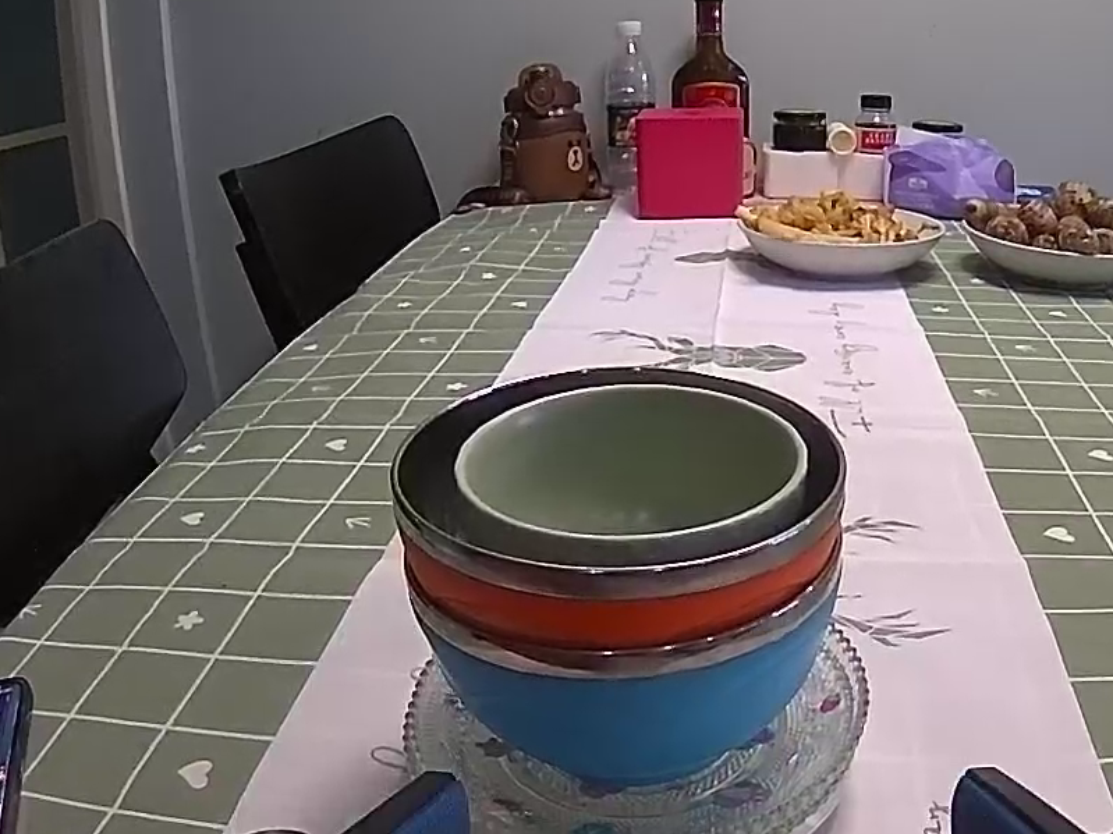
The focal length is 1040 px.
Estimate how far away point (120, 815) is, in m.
0.321
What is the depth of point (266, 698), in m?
0.384
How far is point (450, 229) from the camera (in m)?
1.122
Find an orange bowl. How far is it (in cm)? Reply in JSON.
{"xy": [521, 620], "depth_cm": 25.8}
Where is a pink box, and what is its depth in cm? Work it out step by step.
Pixel: (684, 148)
Opposite edges: (637, 164), (743, 162)
Span in pixels = √((743 - 637)² + (164 - 162)²) = 106 px
Real span ≈ 11.8 cm
Depth = focal length · real span / span in pixels = 1040 · 11.8 / 106 = 115.8 cm
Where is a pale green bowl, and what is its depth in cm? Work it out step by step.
Pixel: (599, 475)
Opposite edges: (456, 481), (805, 466)
Span in pixels = √((805 - 456)² + (481 - 466)²) = 349 px
Real span ≈ 10.0 cm
Depth = focal length · real span / span in pixels = 1040 · 10.0 / 349 = 29.8 cm
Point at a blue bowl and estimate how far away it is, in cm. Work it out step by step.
Pixel: (630, 714)
Opposite edges: (453, 688), (808, 671)
Span in pixels = √((808 - 453)² + (688 - 671)²) = 355 px
Real span ≈ 10.1 cm
Depth = focal length · real span / span in pixels = 1040 · 10.1 / 355 = 29.6 cm
